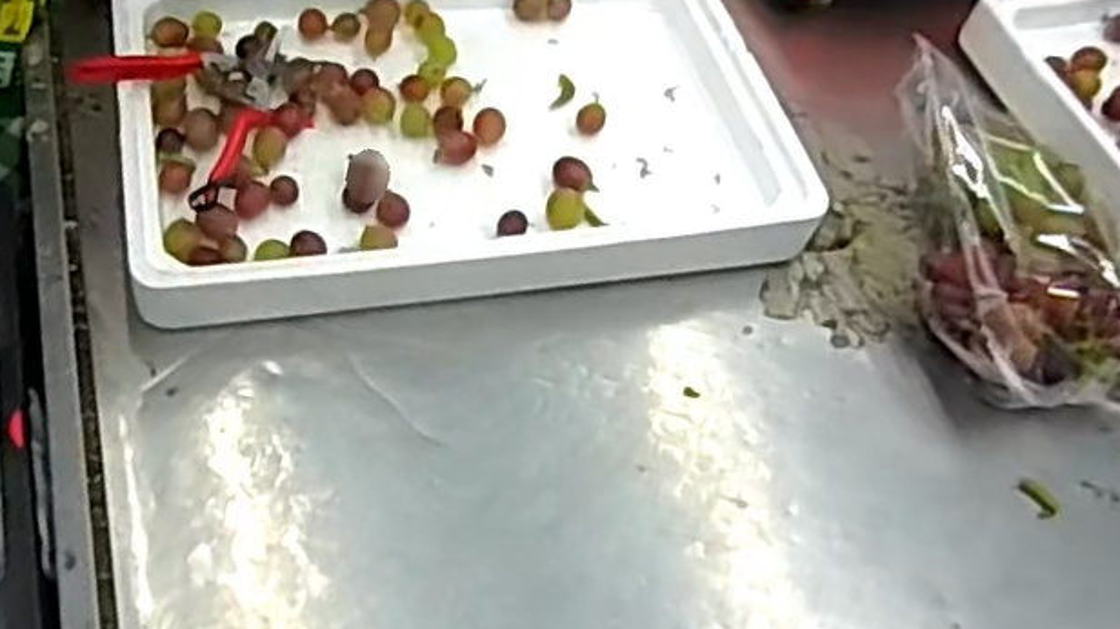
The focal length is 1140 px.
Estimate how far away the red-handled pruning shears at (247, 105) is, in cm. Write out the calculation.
Opposite edges: (74, 61), (215, 202)
True size across the line of sight ≈ 13.7 cm
Size in the image = √((215 − 74)² + (202 − 61)²) = 199 px
Distance from the camera = focal length × true size ÷ size in the image = 1140 × 13.7 ÷ 199 = 78.5 cm
